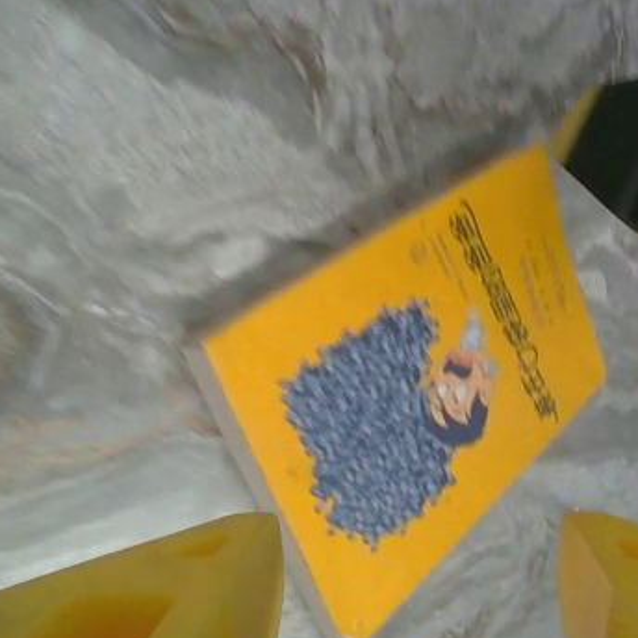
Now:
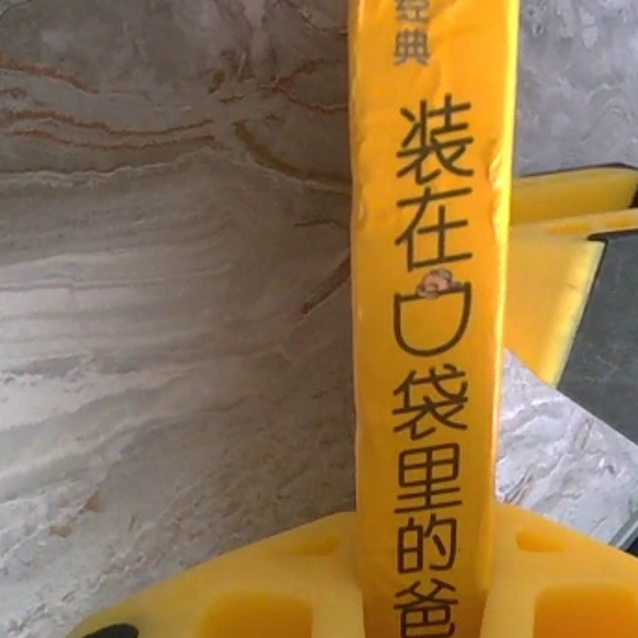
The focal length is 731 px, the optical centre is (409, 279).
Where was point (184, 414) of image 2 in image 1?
hidden
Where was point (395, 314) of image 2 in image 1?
moved
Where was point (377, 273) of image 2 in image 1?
moved
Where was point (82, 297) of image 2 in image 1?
[91, 551]
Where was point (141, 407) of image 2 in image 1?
hidden
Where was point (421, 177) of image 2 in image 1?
moved
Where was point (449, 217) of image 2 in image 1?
moved
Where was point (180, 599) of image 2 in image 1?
on the gripper
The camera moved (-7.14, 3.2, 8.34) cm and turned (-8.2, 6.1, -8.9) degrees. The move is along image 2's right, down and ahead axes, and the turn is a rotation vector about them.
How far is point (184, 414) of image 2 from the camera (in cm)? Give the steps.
Same point in image 1: hidden, so can't triangulate
Depth by eye ≈ 16.6 cm
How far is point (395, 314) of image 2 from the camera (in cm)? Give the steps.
Same point in image 1: it moved, so can't triangulate
Depth by eye ≈ 6.4 cm
